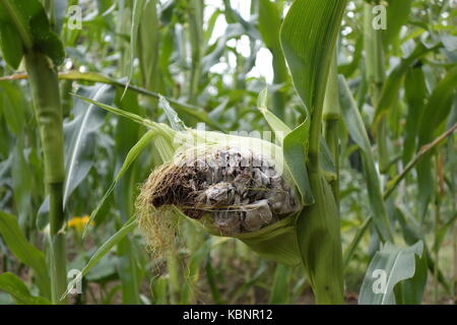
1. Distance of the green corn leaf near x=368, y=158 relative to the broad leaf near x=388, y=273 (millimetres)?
177
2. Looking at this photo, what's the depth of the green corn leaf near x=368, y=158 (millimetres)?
1035
